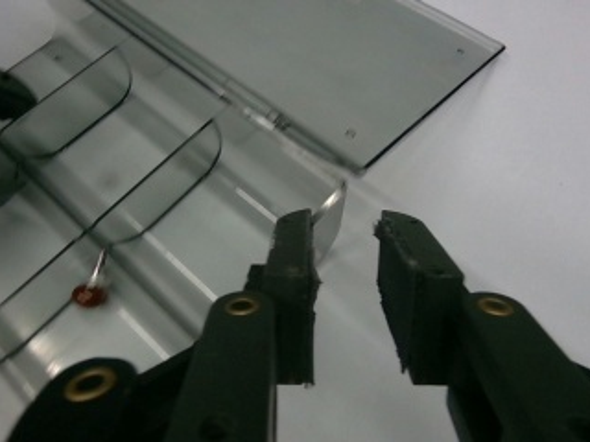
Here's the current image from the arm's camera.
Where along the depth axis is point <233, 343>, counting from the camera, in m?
0.061m.
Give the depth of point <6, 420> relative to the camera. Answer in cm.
13.8cm.
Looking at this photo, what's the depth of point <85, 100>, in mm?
192mm.
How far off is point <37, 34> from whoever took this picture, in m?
0.213m.
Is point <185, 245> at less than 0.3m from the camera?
Yes.
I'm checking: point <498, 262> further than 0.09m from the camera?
Yes.
